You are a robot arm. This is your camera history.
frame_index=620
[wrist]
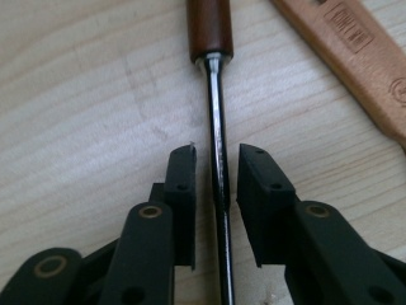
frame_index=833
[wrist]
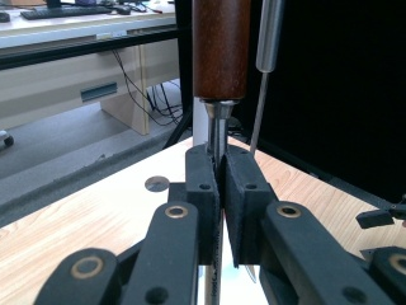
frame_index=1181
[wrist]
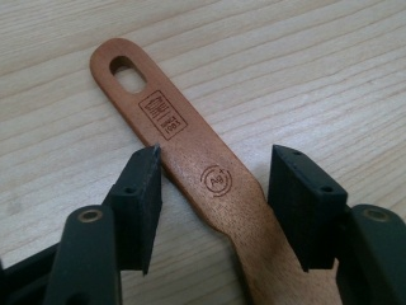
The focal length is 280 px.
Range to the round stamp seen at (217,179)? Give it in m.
0.104 m
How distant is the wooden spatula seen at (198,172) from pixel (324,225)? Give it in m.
0.048 m
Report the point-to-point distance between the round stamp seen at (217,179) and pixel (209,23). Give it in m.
0.079 m
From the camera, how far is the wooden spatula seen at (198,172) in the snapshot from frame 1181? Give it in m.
0.105 m
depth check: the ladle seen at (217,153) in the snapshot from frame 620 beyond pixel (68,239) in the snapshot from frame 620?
Nope
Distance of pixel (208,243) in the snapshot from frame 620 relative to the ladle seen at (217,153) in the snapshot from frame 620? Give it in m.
0.045 m
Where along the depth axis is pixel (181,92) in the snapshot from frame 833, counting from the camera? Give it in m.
1.508 m
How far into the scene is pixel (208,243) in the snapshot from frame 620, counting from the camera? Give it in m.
0.115 m
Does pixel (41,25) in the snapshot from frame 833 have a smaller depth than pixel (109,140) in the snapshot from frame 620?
Nope
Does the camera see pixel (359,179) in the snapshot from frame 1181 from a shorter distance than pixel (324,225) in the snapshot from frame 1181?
Nope
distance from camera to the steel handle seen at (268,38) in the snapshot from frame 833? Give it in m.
0.201 m
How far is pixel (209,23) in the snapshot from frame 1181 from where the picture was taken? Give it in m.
0.135 m
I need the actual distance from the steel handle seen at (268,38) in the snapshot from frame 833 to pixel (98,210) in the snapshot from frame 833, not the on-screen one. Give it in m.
0.402 m
